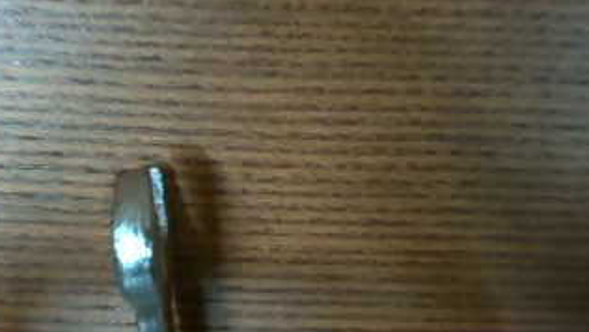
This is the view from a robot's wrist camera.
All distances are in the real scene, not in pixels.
A straight line from the spot at pixel [381, 60] to the spot at pixel [73, 206] would be 51 mm long.
Relative to the camera, the spot at pixel [399, 157] sits at a depth of 93 mm.
The depth at the spot at pixel [349, 202] is 94 mm.
The depth of the spot at pixel [381, 60] is 90 mm.
Judging by eye, the spot at pixel [73, 206] is 91 mm from the camera.
The distance from the camera to the spot at pixel [192, 179] comes out to 92 mm.
